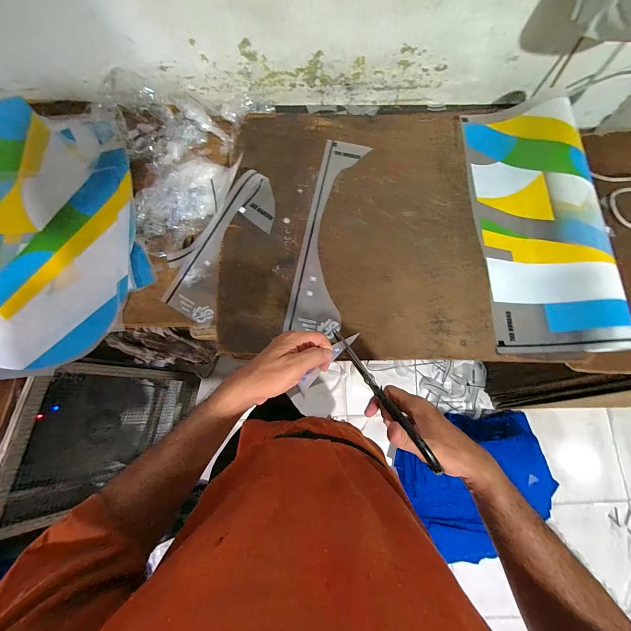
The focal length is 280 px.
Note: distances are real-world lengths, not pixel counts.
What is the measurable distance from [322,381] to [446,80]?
1141 millimetres

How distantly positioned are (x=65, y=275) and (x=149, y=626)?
0.718 metres

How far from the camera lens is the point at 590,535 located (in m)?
1.253

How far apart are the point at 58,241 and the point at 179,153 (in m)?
0.349

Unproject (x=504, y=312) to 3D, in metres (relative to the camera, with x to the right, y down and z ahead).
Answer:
(0.398, -0.007, 0.600)

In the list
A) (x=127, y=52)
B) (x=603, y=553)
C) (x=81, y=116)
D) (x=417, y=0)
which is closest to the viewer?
(x=417, y=0)

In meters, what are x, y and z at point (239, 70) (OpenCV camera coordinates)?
(-0.185, -0.600, 0.694)

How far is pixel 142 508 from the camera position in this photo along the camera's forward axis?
0.284 m

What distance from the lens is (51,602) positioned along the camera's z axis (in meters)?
0.212

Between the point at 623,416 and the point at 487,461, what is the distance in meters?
1.624

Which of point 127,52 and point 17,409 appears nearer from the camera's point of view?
point 127,52

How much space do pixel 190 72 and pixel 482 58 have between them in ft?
2.325

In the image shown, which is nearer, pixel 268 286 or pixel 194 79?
pixel 268 286

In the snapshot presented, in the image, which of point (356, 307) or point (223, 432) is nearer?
point (223, 432)

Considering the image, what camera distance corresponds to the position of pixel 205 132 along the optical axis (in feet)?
2.379

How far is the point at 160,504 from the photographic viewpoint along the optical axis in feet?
0.960

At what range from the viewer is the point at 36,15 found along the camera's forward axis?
61.1cm

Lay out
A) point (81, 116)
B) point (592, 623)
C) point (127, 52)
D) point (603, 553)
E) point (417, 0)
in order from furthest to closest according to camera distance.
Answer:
point (603, 553) > point (81, 116) > point (127, 52) > point (417, 0) > point (592, 623)

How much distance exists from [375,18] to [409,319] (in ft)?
2.098

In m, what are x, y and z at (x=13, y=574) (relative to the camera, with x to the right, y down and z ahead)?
(-0.259, 0.222, 0.243)

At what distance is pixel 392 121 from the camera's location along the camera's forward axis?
0.734 meters

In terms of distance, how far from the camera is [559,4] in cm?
59.0

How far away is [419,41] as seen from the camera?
0.647 metres
